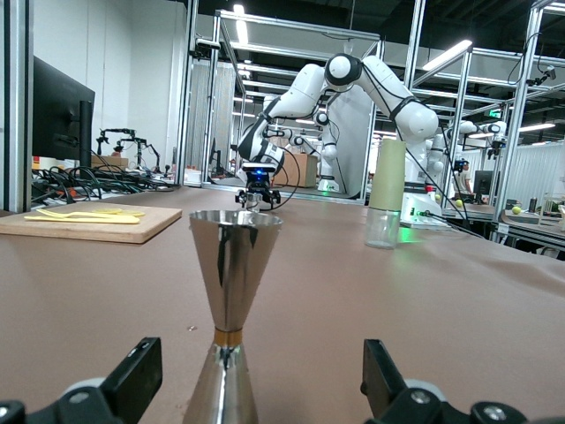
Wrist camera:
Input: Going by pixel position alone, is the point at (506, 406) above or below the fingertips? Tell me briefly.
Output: The point at (506, 406) appears below the fingertips in the image.
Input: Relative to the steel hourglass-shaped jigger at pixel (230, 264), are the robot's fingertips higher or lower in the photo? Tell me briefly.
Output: The robot's fingertips are lower in the photo.
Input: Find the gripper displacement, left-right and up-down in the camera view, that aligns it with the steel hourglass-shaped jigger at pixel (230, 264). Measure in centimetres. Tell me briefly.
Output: Just 1.5 cm to the left and 4.1 cm up.
